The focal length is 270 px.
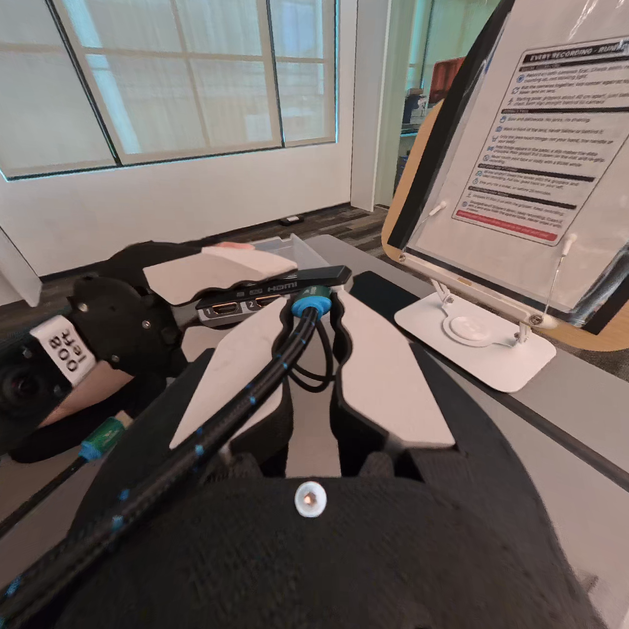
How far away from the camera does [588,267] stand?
10.50 inches

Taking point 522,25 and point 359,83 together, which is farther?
point 359,83

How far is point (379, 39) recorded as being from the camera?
2507mm

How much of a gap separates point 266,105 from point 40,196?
6.726 feet

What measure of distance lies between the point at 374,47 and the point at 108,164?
266.4 cm

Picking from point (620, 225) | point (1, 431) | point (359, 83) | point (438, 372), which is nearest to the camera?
point (438, 372)

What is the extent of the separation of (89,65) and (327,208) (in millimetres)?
2462

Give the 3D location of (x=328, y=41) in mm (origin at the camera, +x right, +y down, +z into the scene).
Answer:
(136, -2709, 2635)

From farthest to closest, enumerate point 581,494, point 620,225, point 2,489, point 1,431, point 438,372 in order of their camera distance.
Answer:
point 2,489 → point 581,494 → point 620,225 → point 1,431 → point 438,372

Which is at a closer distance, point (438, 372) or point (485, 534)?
point (485, 534)

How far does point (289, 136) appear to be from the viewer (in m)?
2.846

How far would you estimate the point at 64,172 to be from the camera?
2033mm

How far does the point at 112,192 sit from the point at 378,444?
2911 mm

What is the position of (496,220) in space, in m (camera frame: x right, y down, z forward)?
(0.225, -0.116, 0.327)

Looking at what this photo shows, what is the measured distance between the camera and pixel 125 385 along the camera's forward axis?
394 mm

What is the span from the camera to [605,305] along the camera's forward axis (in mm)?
260

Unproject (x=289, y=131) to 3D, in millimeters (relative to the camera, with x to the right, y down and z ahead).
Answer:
(-268, -1941, 2825)

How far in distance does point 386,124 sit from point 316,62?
0.964 metres

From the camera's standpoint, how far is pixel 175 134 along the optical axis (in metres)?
2.308

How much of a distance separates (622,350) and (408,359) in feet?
6.588

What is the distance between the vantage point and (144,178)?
89.69 inches

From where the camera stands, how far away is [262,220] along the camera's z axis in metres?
3.057

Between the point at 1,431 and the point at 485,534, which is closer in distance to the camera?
the point at 485,534
